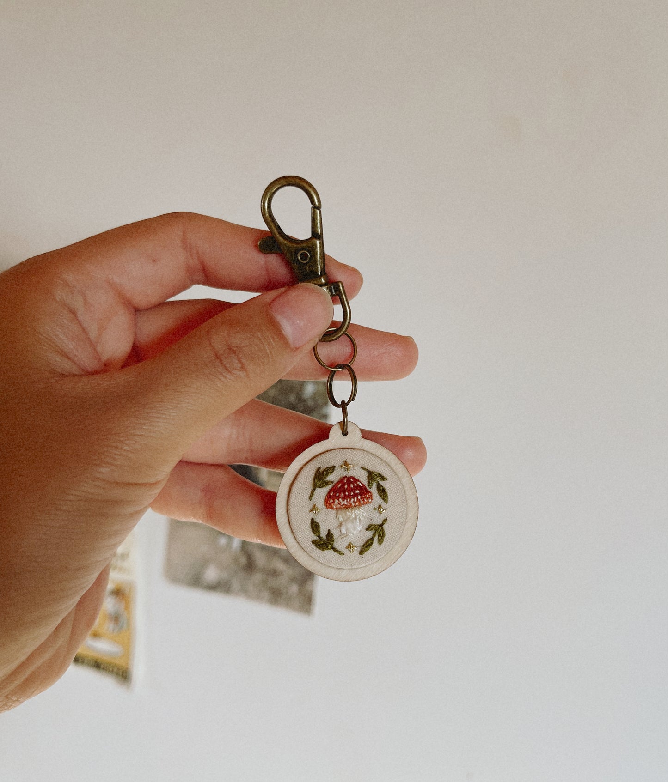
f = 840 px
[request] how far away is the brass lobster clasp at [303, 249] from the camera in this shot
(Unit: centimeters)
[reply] 23.8
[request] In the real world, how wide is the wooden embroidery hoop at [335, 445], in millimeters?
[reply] 41
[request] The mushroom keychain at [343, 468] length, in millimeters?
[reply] 118
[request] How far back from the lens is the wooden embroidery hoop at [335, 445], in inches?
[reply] 9.9
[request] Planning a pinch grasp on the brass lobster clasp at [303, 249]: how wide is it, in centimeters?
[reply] 1.7
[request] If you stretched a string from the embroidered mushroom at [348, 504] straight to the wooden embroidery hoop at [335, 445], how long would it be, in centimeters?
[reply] 1.9
